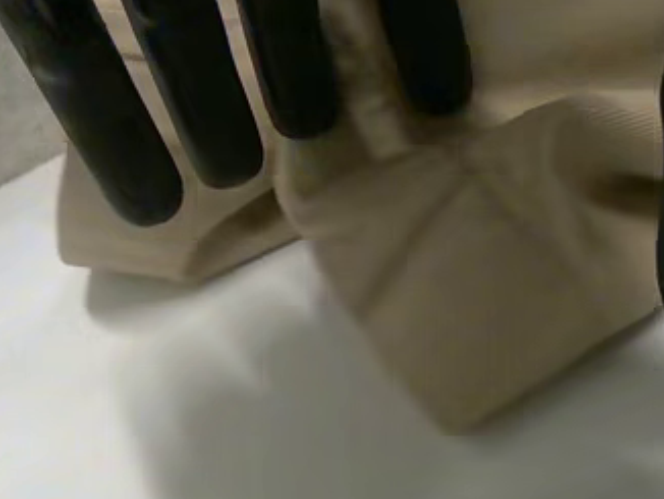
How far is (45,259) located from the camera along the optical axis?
0.47 meters

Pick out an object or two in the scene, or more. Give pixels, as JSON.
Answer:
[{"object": "shorts", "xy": [475, 263]}]

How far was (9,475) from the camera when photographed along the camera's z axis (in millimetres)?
325

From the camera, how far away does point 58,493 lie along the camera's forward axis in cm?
30.7

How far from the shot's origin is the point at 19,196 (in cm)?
57.1
